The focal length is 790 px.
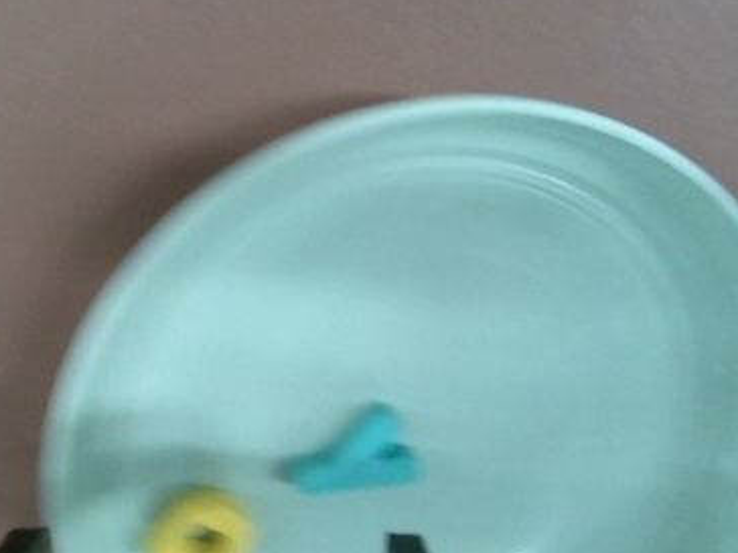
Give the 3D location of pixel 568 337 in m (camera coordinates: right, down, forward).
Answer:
(0.054, 0.017, 0.224)

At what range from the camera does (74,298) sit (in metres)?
0.19

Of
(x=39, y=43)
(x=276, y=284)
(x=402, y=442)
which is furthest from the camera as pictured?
(x=402, y=442)

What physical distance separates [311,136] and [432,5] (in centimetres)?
5.1

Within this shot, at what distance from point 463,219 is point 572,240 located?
0.100ft

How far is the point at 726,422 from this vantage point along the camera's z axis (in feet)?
0.76

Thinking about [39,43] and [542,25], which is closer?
[39,43]

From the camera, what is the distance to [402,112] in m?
0.17

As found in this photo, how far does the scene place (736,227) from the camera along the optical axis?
0.20 meters

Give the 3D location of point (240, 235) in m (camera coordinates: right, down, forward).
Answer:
(-0.031, -0.010, 0.186)

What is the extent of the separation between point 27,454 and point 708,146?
0.665 feet

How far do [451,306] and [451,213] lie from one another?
2.6cm

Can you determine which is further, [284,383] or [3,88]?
[284,383]

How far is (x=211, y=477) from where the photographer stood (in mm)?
211

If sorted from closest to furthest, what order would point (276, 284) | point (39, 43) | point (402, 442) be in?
point (39, 43)
point (276, 284)
point (402, 442)

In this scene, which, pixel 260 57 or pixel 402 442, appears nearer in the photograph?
pixel 260 57

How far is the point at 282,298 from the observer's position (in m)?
0.20

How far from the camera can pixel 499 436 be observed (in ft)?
0.76

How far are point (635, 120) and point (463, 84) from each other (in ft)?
0.16

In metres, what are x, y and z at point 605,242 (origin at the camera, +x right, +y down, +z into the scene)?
(0.061, -0.009, 0.213)

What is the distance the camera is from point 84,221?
0.19 metres

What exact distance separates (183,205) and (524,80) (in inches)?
3.62

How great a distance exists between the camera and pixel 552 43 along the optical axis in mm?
204
